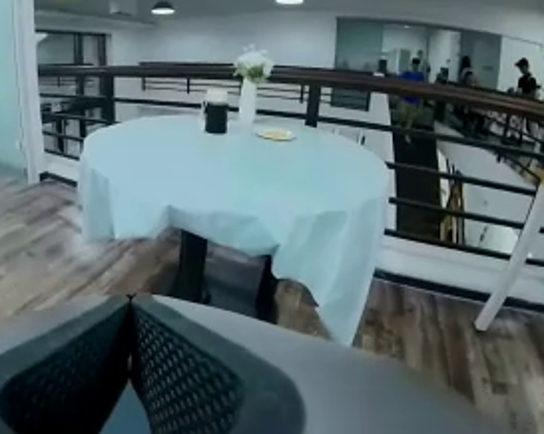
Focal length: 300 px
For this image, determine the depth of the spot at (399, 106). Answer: 17.9 ft
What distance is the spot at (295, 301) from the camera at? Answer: 4.9 ft
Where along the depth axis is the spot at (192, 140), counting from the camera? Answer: 3.2 ft
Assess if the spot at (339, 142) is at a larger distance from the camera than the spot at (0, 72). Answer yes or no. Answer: no
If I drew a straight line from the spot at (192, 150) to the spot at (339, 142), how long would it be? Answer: 1.9 ft
